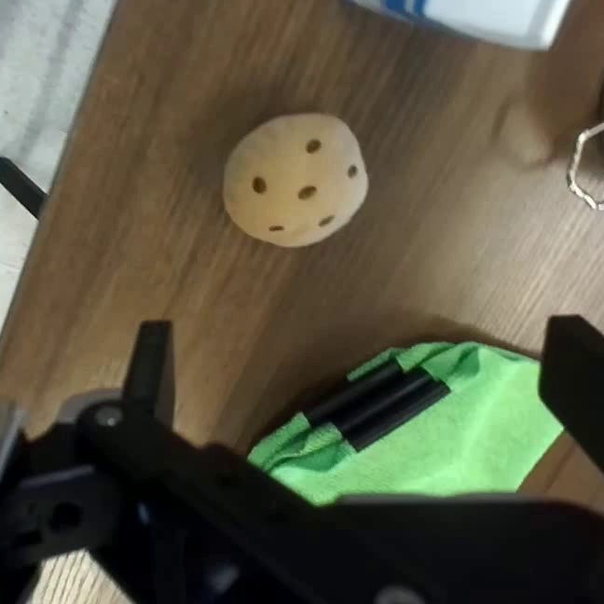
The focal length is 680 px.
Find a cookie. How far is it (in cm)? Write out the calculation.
Location: (295, 180)
Edges: (222, 198), (364, 163)
Span in the image = sqrt((364 - 222)^2 + (198 - 163)^2) = 146 px
Physical span ≈ 5.8 cm
Distance = focal length * physical span / span in the image = 680 * 5.8 / 146 = 27.0 cm
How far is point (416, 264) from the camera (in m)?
0.31
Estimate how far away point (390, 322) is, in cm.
32.3
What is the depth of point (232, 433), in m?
0.34
